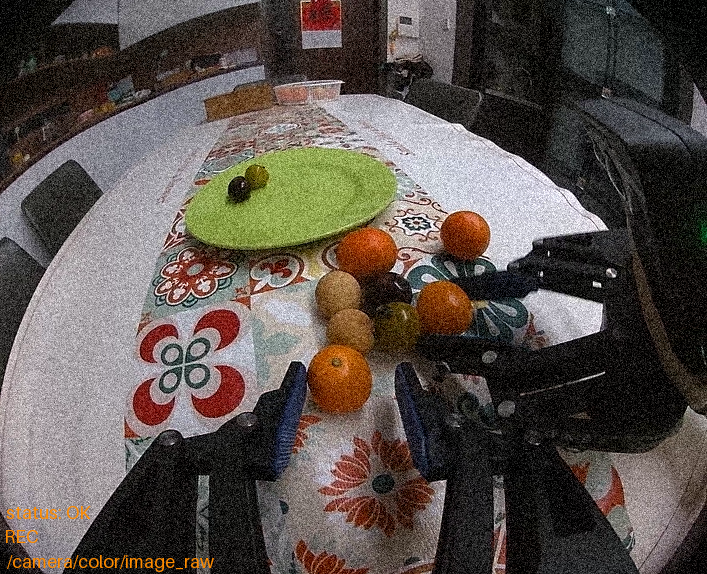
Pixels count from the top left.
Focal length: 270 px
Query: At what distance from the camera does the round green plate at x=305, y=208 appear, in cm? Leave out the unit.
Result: 25.0
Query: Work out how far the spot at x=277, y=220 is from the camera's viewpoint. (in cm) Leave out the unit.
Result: 23.6
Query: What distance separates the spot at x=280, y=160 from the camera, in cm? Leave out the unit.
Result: 31.5
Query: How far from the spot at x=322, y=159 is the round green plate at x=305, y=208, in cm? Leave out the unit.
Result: 11.2
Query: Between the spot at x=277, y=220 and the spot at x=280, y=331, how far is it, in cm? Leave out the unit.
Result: 11.9
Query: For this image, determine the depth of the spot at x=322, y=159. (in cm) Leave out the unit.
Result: 31.4
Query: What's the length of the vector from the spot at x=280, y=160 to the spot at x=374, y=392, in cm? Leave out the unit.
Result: 31.0
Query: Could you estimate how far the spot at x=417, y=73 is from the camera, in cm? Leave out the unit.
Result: 147.7
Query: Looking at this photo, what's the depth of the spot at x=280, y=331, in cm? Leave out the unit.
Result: 16.5
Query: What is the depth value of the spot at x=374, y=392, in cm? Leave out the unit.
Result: 13.9
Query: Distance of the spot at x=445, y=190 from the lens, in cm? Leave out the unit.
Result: 29.0
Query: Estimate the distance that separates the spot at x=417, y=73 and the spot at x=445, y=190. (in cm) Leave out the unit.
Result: 202.1
